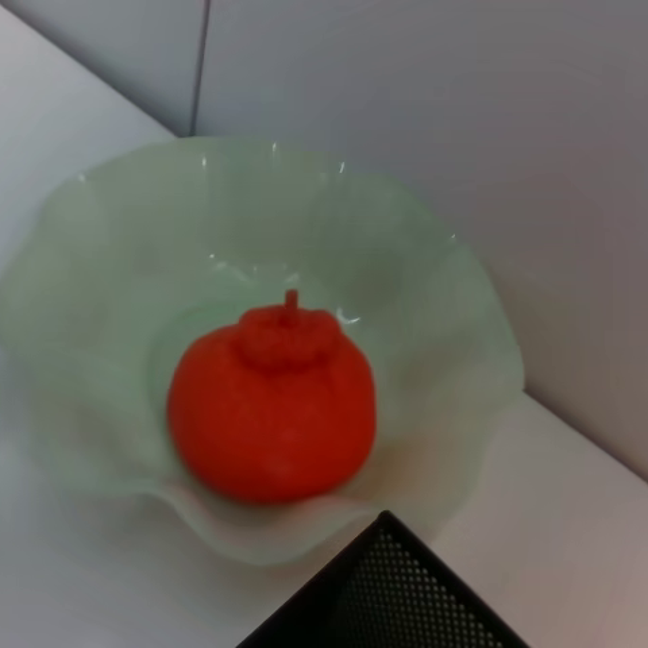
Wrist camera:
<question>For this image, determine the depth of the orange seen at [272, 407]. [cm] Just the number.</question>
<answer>31.1</answer>
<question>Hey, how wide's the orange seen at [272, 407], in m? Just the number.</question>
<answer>0.088</answer>
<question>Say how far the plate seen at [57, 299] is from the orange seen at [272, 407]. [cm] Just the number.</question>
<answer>10.6</answer>
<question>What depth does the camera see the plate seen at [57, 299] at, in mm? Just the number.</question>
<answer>349</answer>
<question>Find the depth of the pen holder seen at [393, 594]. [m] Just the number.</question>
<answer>0.242</answer>
